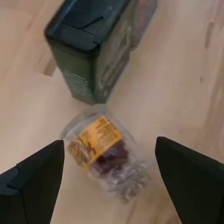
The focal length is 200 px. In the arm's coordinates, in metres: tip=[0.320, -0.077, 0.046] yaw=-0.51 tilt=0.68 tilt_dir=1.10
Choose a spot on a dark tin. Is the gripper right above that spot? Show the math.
Dark tin: pixel (96, 46)
Where the gripper would land: (109, 152)
Gap right in the picture ≈ -0.007 m
Gap up in the picture ≈ 0.044 m
Picture right, in the arm's axes = (cos(yaw), sin(yaw)) = (cos(-0.51), sin(-0.51)) = (0.873, -0.488)
Picture up, in the arm's axes = (-sin(yaw), cos(yaw)) = (0.488, 0.873)
Move = gap right × picture right + gap up × picture up = -0.007 × (0.873, -0.488) + 0.044 × (0.488, 0.873) = (0.015, 0.042) m
Goal = tip + move = (0.320, -0.077) + (0.015, 0.042) = (0.335, -0.035) m
Length of the move = √(0.015² + 0.042²) = 0.045 m
Lined up (within 0.02 m)? 0.045 ≥ 0.02, so no
